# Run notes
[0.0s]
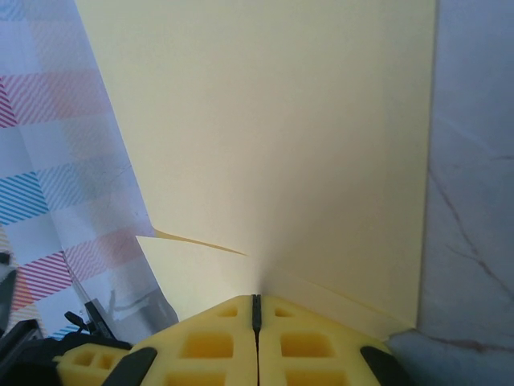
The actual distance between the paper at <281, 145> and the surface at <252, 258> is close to 0.04 m.
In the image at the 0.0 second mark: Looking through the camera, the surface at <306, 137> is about 0.06 m away.
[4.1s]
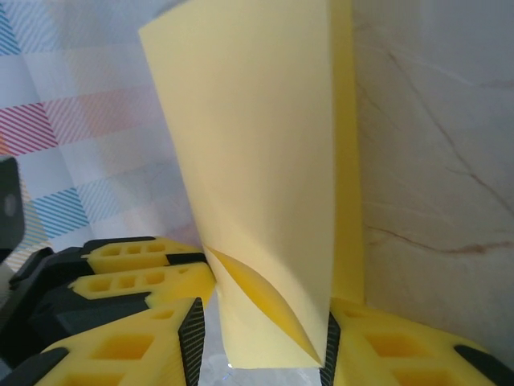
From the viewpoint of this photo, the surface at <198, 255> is 0.17 m away.
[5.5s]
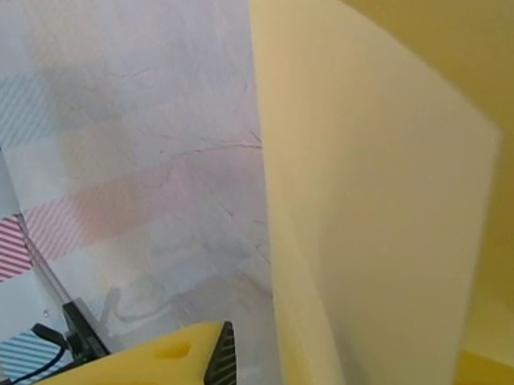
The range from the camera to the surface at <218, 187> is 0.18 m.
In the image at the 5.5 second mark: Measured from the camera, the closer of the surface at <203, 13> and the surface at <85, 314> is the surface at <203, 13>.
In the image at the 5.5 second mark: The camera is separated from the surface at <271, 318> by 0.18 m.
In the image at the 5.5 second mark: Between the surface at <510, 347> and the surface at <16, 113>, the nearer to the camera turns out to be the surface at <510, 347>.
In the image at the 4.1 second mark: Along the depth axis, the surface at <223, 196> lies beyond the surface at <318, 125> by 0.05 m.
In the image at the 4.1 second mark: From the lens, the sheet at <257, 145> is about 0.10 m away.
